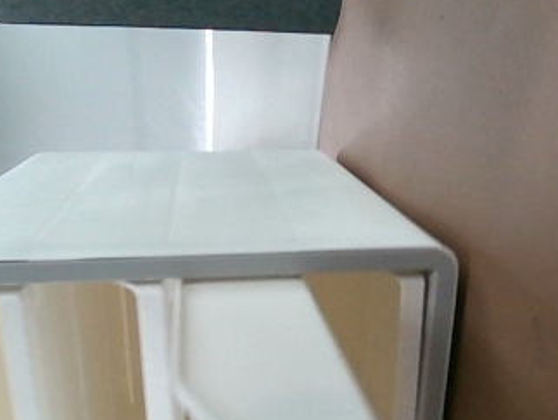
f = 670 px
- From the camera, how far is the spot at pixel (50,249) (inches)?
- Estimated at 12.9 inches.
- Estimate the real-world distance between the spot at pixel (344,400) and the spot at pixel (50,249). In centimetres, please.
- 17.7 centimetres
